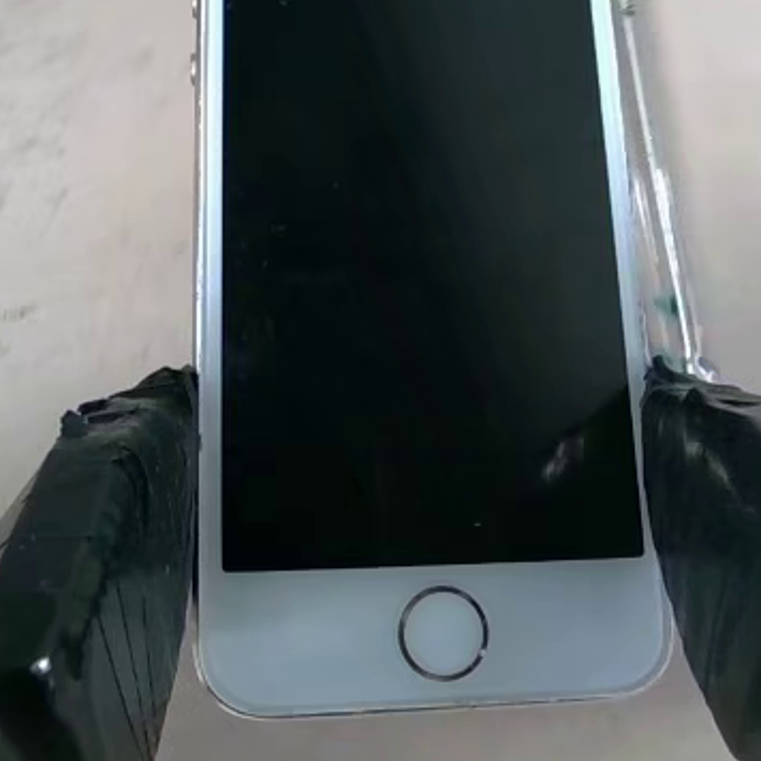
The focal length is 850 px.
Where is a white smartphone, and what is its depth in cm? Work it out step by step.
Location: (422, 531)
Edge pixels: (200, 271), (634, 270)
Span in the image = sqrt((634 - 200)**2 + (271 - 270)**2) = 434 px
Real span ~ 5.4 cm
Distance = focal length * real span / span in the image = 850 * 5.4 / 434 = 10.6 cm
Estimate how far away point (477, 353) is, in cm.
10.2
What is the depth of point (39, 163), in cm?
12.0
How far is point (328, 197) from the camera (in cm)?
10.6
